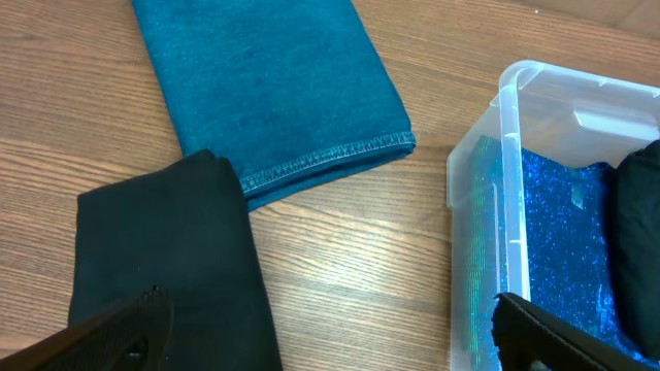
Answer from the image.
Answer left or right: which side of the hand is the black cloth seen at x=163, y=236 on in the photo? left
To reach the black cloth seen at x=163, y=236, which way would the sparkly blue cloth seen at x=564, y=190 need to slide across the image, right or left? left
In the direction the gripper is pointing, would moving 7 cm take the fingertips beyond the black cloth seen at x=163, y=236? nope
